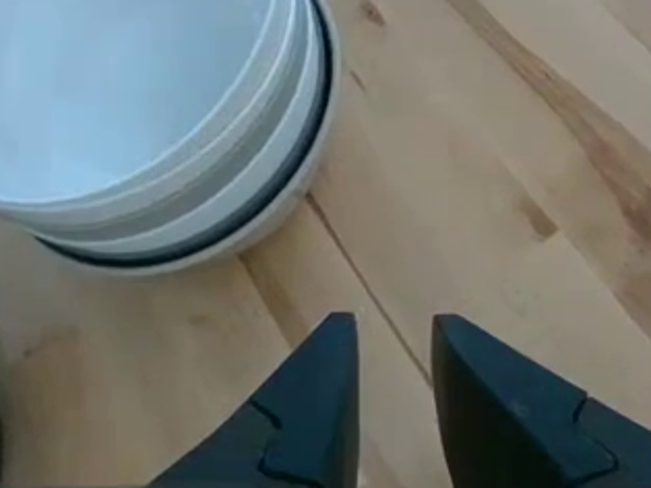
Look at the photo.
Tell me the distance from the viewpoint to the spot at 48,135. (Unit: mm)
about 284 mm

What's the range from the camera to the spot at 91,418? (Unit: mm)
about 324 mm

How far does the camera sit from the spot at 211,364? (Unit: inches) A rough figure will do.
about 12 in

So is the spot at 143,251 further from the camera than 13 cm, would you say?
yes

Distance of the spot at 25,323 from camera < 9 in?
no

